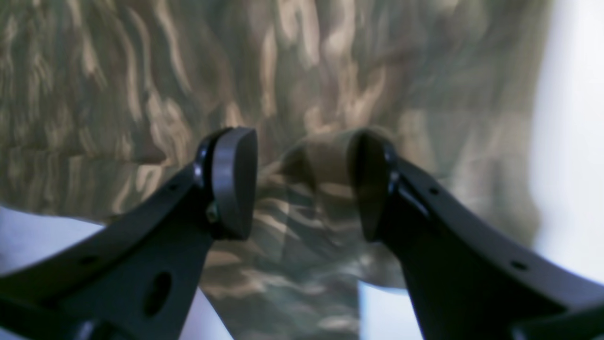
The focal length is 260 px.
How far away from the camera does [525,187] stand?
160 mm

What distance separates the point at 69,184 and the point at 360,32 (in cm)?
32.0

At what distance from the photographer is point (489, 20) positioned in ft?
0.487

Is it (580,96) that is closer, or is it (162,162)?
(580,96)

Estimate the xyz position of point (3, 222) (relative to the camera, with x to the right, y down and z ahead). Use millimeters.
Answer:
(-388, 68, 327)

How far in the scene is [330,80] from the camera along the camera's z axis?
7.03 inches

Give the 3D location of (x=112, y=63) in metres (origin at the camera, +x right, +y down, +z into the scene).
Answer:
(-0.177, -0.099, 0.239)

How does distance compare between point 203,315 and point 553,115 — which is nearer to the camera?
point 553,115

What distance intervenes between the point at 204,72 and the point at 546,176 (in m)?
0.249

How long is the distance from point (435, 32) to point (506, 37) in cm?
3.9

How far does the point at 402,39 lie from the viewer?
160 millimetres

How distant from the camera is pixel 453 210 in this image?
69mm

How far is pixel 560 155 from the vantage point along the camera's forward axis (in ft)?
0.500

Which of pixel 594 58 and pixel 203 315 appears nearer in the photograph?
pixel 594 58

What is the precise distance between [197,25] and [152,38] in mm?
45

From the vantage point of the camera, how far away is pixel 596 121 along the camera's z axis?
145 mm

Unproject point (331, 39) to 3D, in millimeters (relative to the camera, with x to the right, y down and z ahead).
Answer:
(20, -89, 175)

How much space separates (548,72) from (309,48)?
14.4 cm

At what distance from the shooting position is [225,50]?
20.2 cm

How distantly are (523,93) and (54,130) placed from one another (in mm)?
415

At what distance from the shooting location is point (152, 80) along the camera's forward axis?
0.739 feet
